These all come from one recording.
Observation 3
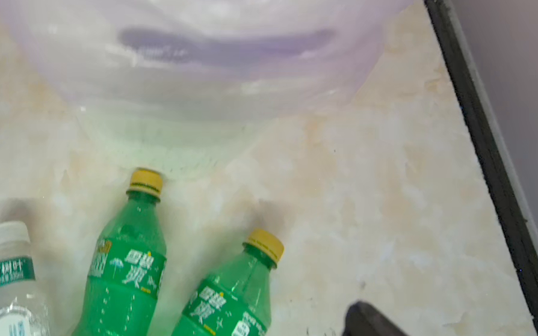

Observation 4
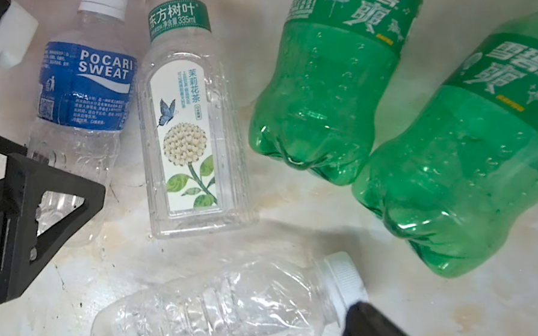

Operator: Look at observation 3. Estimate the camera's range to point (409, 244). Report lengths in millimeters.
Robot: ~457 mm
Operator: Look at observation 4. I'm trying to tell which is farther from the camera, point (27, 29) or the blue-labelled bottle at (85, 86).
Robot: the blue-labelled bottle at (85, 86)
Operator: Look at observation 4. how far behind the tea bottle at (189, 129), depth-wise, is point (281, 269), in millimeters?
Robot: ~55 mm
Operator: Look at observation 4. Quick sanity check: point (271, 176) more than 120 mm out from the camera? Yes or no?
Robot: yes
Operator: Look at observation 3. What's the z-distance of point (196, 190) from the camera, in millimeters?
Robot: ~408 mm
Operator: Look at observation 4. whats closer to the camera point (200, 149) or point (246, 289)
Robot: point (200, 149)
